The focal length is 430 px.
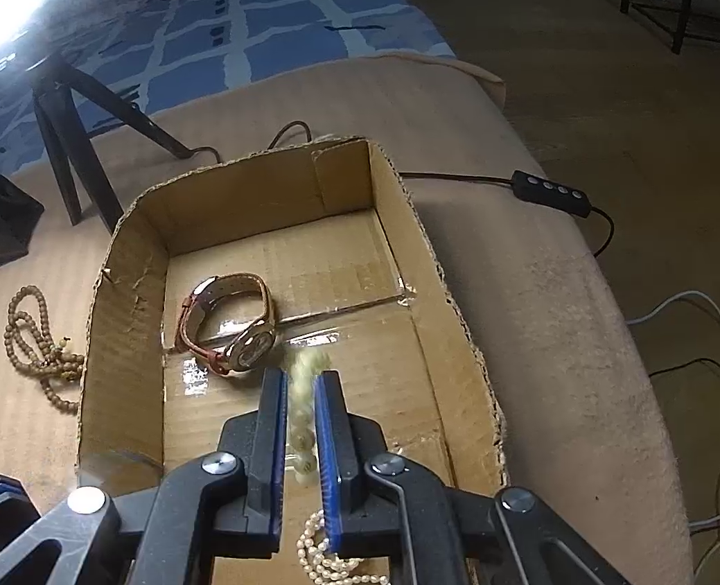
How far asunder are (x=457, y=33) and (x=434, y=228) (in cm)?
111.5

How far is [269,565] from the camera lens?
177 mm

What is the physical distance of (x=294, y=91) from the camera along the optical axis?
0.397m

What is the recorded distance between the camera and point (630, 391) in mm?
218

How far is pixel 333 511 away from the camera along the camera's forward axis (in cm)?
7.3

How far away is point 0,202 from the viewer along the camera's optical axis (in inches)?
11.32

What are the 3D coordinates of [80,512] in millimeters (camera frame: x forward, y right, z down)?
(57, -48, 41)

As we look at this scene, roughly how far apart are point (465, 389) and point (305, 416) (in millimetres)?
79

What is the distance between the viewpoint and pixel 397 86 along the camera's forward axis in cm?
38.6

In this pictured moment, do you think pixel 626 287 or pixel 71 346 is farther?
pixel 626 287

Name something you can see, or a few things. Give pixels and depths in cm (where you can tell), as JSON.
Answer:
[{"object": "pearl string", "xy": [332, 563]}, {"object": "pale bead bracelet", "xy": [305, 400]}, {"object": "cardboard box", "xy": [123, 313], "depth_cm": 22.4}, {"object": "brown bead necklace", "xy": [38, 349]}, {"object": "red-strapped watch", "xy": [230, 328]}]

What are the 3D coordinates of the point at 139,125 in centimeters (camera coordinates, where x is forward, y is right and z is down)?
(30.6, -18.3, -14.2)

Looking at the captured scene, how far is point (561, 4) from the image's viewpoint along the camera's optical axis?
1210mm

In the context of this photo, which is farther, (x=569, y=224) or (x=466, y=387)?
(x=569, y=224)

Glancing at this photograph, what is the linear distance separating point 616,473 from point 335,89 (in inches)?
15.71

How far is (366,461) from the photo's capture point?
85 mm

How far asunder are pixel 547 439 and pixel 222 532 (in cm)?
19.6
